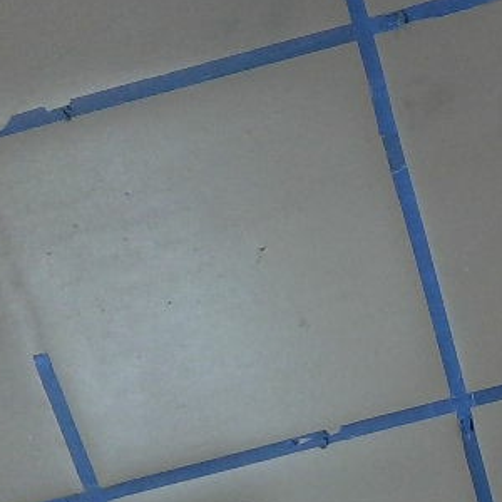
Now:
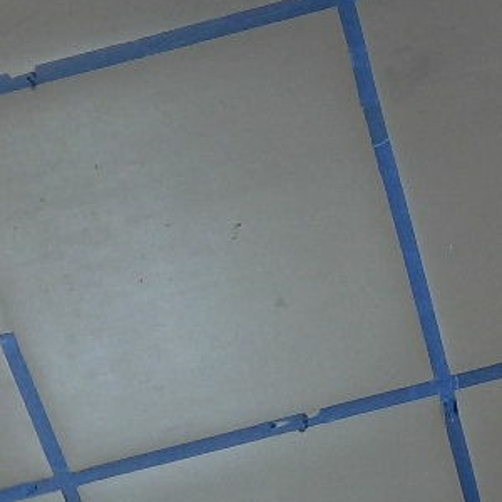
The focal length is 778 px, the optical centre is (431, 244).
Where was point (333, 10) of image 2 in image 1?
[353, 44]
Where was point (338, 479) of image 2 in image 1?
[359, 494]
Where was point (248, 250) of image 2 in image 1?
[272, 273]
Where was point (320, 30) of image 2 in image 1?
[341, 63]
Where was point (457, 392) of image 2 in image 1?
[474, 409]
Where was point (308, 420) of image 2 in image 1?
[329, 437]
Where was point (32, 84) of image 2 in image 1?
[67, 116]
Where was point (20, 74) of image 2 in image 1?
[56, 107]
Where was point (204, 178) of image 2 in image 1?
[230, 204]
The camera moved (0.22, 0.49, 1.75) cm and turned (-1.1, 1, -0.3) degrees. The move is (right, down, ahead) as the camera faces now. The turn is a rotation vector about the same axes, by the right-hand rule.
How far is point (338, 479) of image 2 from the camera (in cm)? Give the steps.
In image 1: (359, 494)
Lens distortion: small
Corrected for the turn = (359, 494) rotated by (1.1, -1, 0.3) degrees = (344, 478)
Shift in x = 344 - 338 = 6 px, too small to triangulate
Depth by eye ≈ 49.9 cm
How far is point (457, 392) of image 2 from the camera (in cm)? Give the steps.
In image 1: (474, 409)
Lens distortion: small
Corrected for the turn = (474, 409) rotated by (1.1, -1, 0.3) degrees = (459, 394)
Shift in x = 459 - 457 = 2 px, too small to triangulate
Depth by eye ≈ 48.8 cm
